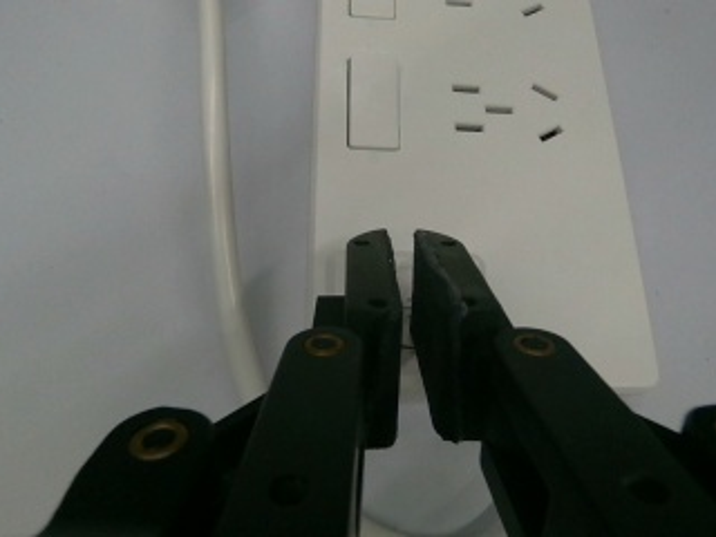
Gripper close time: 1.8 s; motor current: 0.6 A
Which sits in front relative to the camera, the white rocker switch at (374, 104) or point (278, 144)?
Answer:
the white rocker switch at (374, 104)
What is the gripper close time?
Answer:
1.8 s
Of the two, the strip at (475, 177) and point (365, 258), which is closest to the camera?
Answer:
point (365, 258)
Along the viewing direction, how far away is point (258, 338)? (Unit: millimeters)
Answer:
133 mm
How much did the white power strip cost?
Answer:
Can't tell from the photo
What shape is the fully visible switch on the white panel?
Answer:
Rectangular
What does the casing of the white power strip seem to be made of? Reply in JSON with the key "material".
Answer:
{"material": "plastic"}
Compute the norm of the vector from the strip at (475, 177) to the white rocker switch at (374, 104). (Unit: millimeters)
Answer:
34 mm
